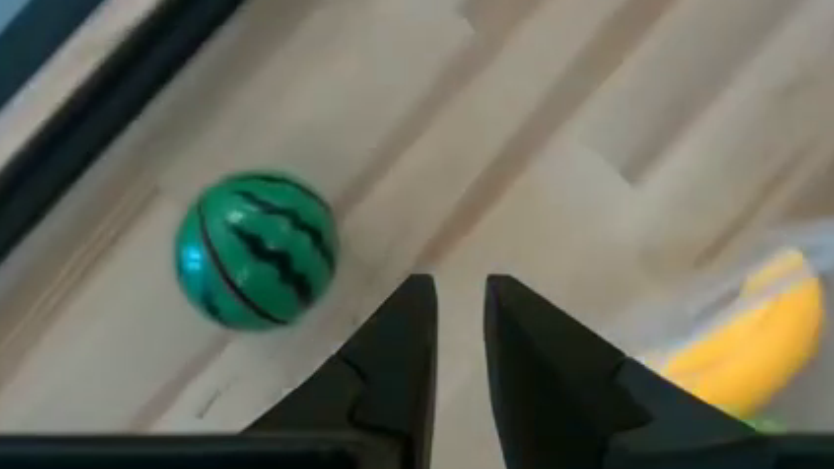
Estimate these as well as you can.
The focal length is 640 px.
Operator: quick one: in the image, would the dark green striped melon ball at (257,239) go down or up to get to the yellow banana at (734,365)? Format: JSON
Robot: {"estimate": "down"}
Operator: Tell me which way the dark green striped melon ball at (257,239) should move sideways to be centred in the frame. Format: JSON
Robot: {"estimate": "right"}
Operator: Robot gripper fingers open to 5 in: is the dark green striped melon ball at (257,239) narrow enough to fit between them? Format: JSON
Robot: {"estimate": true}
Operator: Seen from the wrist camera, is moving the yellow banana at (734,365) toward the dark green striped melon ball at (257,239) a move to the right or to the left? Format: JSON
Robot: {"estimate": "left"}
